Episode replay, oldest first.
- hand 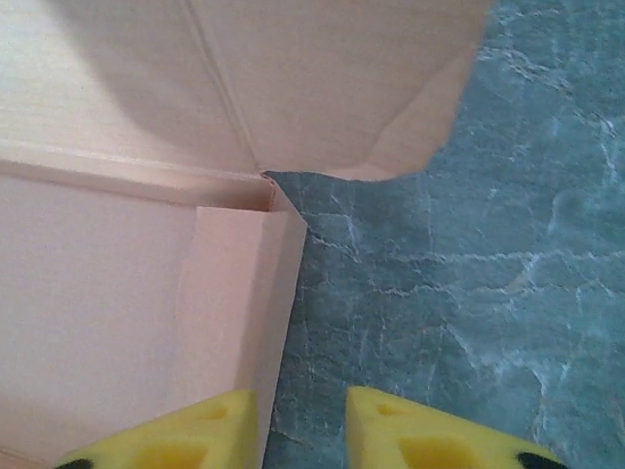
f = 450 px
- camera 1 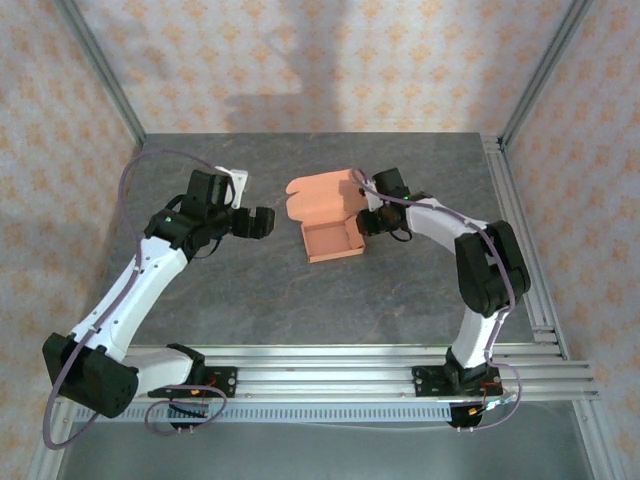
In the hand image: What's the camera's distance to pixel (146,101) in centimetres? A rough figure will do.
15
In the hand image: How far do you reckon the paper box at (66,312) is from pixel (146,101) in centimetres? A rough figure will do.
8
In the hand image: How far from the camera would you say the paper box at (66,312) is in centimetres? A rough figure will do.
15
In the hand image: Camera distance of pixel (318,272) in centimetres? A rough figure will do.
14
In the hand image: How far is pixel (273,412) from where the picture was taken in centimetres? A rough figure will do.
14
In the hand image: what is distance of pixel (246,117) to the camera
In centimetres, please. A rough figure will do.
14
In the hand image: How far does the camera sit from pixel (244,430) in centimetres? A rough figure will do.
8
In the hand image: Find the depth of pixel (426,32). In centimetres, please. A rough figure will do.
13
